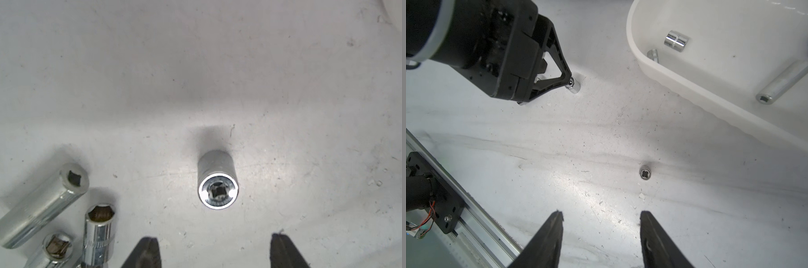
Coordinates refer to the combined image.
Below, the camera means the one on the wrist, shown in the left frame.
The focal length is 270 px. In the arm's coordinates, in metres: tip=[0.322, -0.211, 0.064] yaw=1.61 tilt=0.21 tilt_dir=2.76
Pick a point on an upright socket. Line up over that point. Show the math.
Upright socket: pixel (217, 186)
Going straight down, the gripper lands at: (198, 192)
Error right in the image: about 0.008 m
Error up in the image: about 0.001 m
Image right, in the arm's axes = (cos(yaw), sin(yaw)) = (cos(1.61), sin(1.61)) = (-0.039, 0.999)
Image up, in the arm's axes = (-sin(yaw), cos(yaw)) = (-0.999, -0.039)
Move = error right * image right + error up * image up = 0.008 * (-0.039, 0.999) + 0.001 * (-0.999, -0.039) = (-0.001, 0.008) m
Goal = tip + move = (0.322, -0.211) + (-0.001, 0.008) = (0.321, -0.203) m
Length of the move = sqrt((-0.001)^2 + 0.008^2) = 0.008 m
Lined up already (within 0.02 m)? 0.008 < 0.02, so yes
